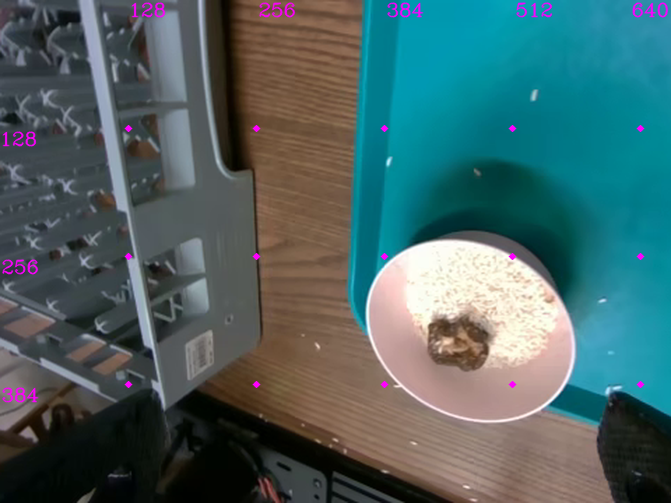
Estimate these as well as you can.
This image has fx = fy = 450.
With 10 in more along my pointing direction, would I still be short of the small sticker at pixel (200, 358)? no
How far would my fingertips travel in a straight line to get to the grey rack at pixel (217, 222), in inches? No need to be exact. 10 in
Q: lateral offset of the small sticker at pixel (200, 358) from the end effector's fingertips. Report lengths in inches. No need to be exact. 5 in left
